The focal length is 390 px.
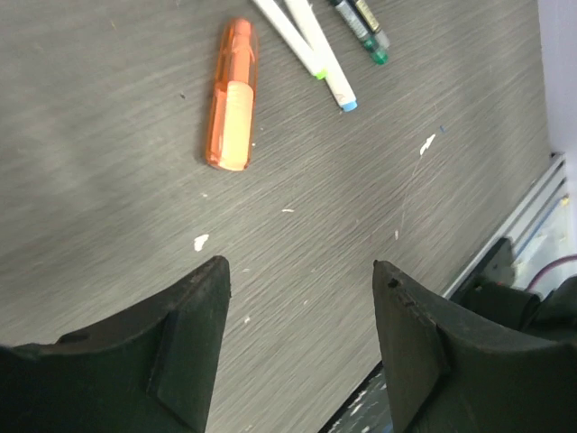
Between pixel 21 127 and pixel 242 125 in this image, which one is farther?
pixel 242 125

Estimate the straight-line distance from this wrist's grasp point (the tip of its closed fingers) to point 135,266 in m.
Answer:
0.10

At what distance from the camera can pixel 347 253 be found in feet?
1.00

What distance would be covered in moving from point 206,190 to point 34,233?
0.09 m

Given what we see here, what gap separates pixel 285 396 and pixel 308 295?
0.08 meters

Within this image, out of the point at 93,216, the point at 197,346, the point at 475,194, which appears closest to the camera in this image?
the point at 197,346

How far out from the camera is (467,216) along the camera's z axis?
1.362 feet

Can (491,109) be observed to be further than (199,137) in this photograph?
Yes

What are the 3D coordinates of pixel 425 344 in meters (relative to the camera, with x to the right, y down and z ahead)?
(0.029, 0.027, 0.080)

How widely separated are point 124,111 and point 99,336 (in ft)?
0.50

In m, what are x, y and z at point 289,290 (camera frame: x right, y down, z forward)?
(0.001, 0.052, 0.275)

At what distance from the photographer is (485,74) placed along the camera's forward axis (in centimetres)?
40.4

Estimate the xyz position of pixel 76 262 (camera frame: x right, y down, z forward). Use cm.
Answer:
(-10.2, 2.2, 19.1)

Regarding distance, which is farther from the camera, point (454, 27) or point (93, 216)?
point (454, 27)

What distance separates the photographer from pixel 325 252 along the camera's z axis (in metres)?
0.29

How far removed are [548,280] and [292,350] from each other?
504 mm

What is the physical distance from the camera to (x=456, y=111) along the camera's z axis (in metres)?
0.38

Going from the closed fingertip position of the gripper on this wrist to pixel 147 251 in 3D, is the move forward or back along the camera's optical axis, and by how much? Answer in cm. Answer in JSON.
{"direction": "forward", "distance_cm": 6.2}

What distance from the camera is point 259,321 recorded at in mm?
261

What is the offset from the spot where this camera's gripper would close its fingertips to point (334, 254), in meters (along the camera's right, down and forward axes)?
(0.031, 0.011, 0.148)

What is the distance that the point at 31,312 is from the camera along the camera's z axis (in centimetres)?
18.3

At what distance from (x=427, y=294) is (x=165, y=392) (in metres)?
0.07

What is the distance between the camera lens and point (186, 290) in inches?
4.18

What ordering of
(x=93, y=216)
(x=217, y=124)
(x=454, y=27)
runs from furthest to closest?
(x=454, y=27) > (x=217, y=124) > (x=93, y=216)

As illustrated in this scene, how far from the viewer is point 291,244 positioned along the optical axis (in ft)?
0.89

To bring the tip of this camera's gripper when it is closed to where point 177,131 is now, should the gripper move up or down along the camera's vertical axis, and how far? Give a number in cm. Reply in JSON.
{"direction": "up", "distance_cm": 6.5}
